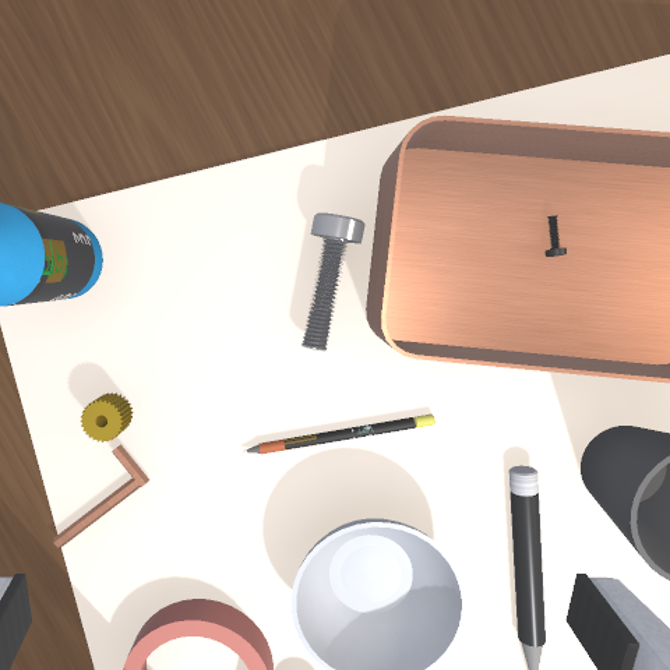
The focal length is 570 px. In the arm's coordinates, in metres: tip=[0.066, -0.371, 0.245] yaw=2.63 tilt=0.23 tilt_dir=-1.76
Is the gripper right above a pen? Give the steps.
Pen: at (342, 434)
Spot straight below the gripper: (299, 375)
Error right in the picture ≈ 0.027 m
Error up in the picture ≈ -0.035 m
Picture right, in the arm's axes = (cos(yaw), sin(yaw)) = (cos(2.63), sin(2.63)) = (-0.872, 0.490)
Picture up, in the arm's axes = (-sin(yaw), cos(yaw)) = (-0.490, -0.872)
Move = error right × picture right + error up × picture up = 0.027 × (-0.872, 0.490) + (-0.035) × (-0.490, -0.872) = (-0.006, 0.044) m
Target = tip + move = (0.066, -0.371) + (-0.006, 0.044) = (0.060, -0.327) m
Distance to move = √((-0.006)² + 0.044²) = 0.044 m
Lined up (within 0.02 m)? 0.044 ≥ 0.02, so no
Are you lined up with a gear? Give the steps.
Gear: at (109, 409)
Spot straight below the gripper: (299, 375)
Error right in the picture ≈ -0.115 m
Error up in the picture ≈ -0.019 m
Picture right, in the arm's axes = (cos(yaw), sin(yaw)) = (cos(2.63), sin(2.63)) = (-0.872, 0.490)
Picture up, in the arm's axes = (-sin(yaw), cos(yaw)) = (-0.490, -0.872)
Move = error right × picture right + error up × picture up = -0.115 × (-0.872, 0.490) + (-0.019) × (-0.490, -0.872) = (0.110, -0.040) m
Target = tip + move = (0.066, -0.371) + (0.110, -0.040) = (0.176, -0.411) m
Distance to move = √(0.110² + (-0.040)²) = 0.117 m
Lined up (within 0.02 m)? 0.117 ≥ 0.02, so no
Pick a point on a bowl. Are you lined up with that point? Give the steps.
Bowl: at (378, 599)
Spot straight below the gripper: (299, 375)
Error right in the picture ≈ 0.053 m
Error up in the picture ≈ -0.146 m
Picture right, in the arm's axes = (cos(yaw), sin(yaw)) = (cos(2.63), sin(2.63)) = (-0.872, 0.490)
Picture up, in the arm's axes = (-sin(yaw), cos(yaw)) = (-0.490, -0.872)
Move = error right × picture right + error up × picture up = 0.053 × (-0.872, 0.490) + (-0.146) × (-0.490, -0.872) = (0.025, 0.153) m
Target = tip + move = (0.066, -0.371) + (0.025, 0.153) = (0.091, -0.218) m
Distance to move = √(0.025² + 0.153²) = 0.155 m
Lined up (within 0.02 m)? 0.155 ≥ 0.02, so no
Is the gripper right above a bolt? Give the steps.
Bolt: at (334, 244)
Spot straight below the gripper: (299, 375)
Error right in the picture ≈ 0.018 m
Error up in the picture ≈ 0.081 m
Picture right, in the arm's axes = (cos(yaw), sin(yaw)) = (cos(2.63), sin(2.63)) = (-0.872, 0.490)
Picture up, in the arm's axes = (-sin(yaw), cos(yaw)) = (-0.490, -0.872)
Move = error right × picture right + error up × picture up = 0.018 × (-0.872, 0.490) + 0.081 × (-0.490, -0.872) = (-0.055, -0.062) m
Target = tip + move = (0.066, -0.371) + (-0.055, -0.062) = (0.011, -0.433) m
Distance to move = √((-0.055)² + (-0.062)²) = 0.083 m
Lined up (within 0.02 m)? 0.083 ≥ 0.02, so no
